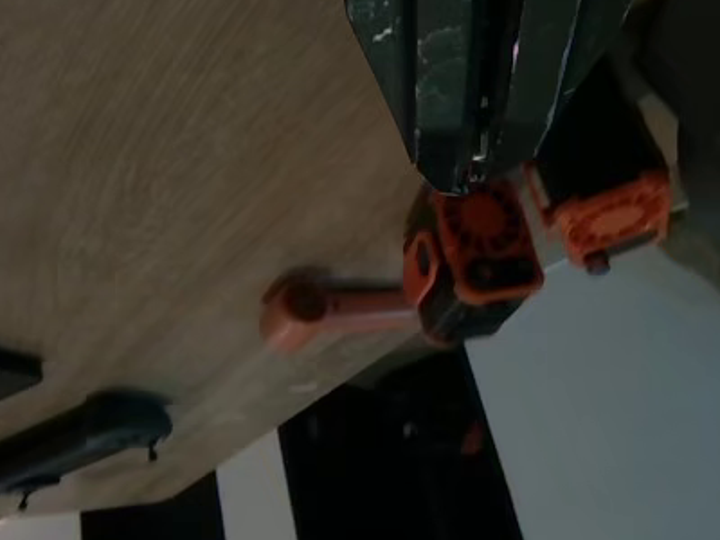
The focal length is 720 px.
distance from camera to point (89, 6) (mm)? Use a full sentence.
From the lens, point (89, 6) is about 275 mm away.
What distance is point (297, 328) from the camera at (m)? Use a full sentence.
The distance between the lens and point (297, 328) is 0.52 m.
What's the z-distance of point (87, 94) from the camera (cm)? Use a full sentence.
In this image, the depth of point (87, 94) is roughly 32 cm.
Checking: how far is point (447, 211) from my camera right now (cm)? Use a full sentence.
The distance from the camera to point (447, 211) is 43 cm.
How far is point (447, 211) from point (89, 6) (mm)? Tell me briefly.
Straight-line distance, point (447, 211) to point (89, 6): 230 mm.
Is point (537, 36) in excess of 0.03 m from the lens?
yes
